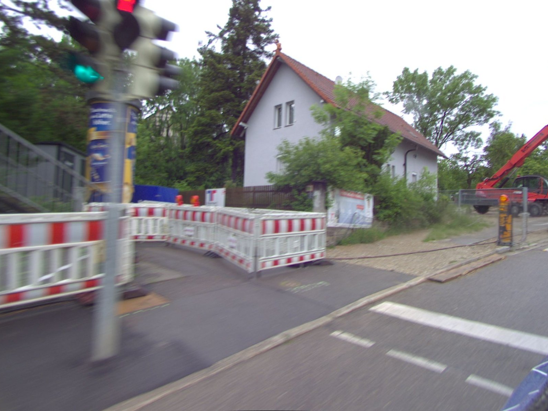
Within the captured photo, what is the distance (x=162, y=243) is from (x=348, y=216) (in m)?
5.73

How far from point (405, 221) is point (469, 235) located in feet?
8.87

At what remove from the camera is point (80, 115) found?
10.7 meters

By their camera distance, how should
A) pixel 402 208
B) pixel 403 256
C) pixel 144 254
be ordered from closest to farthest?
pixel 144 254 < pixel 403 256 < pixel 402 208

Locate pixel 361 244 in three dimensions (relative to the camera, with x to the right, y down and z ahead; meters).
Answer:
(2.69, 1.14, 10.50)

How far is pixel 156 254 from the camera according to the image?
7.84 metres

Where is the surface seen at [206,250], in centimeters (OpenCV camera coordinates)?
(-161, 102, 805)

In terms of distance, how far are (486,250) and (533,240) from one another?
3877mm

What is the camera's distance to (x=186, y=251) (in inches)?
334

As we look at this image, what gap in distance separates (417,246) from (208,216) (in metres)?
6.23

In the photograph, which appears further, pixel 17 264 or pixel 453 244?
pixel 453 244

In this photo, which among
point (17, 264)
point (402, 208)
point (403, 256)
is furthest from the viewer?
point (402, 208)

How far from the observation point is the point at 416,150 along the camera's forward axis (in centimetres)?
2144

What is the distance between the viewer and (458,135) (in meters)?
46.4

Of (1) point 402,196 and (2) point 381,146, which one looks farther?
(1) point 402,196

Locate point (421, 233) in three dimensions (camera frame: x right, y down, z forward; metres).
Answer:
(5.94, 1.09, 13.82)

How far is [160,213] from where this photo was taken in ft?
30.5

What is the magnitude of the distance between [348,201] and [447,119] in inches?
1699

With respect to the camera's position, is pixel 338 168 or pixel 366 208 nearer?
pixel 338 168

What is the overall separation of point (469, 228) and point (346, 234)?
6.66m

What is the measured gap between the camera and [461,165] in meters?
45.7

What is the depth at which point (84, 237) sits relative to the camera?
4.18 metres

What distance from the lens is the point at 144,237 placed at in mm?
9207
